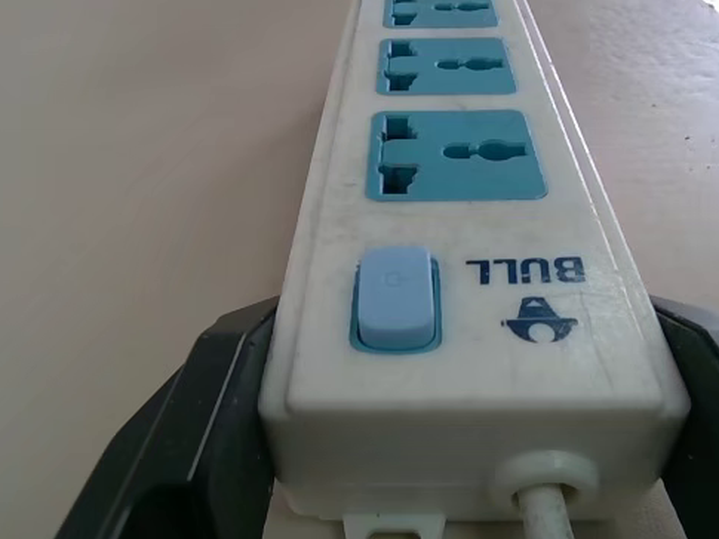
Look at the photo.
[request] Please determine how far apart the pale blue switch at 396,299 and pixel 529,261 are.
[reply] About 0.9 inches.
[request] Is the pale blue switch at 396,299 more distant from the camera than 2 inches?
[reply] Yes
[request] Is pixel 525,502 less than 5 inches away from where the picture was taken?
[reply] Yes
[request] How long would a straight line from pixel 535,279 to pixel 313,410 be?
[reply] I get 1.5 inches.
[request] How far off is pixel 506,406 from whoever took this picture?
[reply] Estimated at 2.8 inches.
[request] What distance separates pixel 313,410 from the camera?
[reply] Maybe 2.9 inches.
